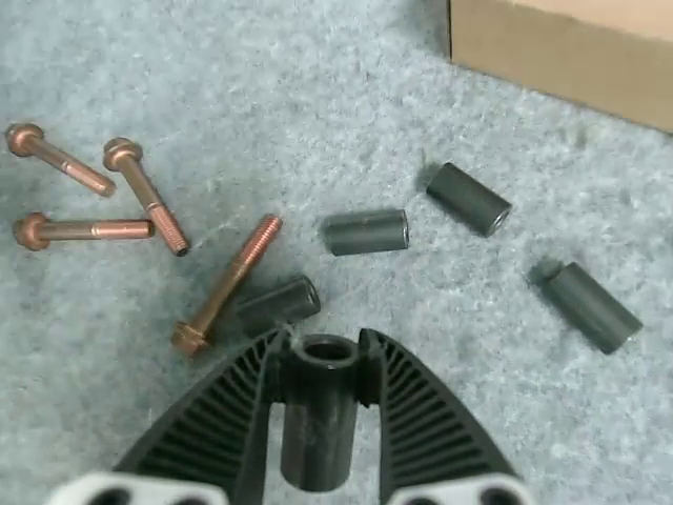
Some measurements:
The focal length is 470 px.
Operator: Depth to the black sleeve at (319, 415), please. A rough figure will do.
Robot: 4 inches
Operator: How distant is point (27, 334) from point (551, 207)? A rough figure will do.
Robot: 10 inches
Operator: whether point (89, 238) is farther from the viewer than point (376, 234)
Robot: yes
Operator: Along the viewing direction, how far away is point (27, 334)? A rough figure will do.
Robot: 10 inches
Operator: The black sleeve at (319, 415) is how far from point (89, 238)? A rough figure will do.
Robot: 7 inches
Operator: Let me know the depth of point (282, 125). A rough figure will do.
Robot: 10 inches
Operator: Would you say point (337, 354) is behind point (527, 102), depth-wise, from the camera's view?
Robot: no
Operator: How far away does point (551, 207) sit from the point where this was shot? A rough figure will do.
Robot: 8 inches
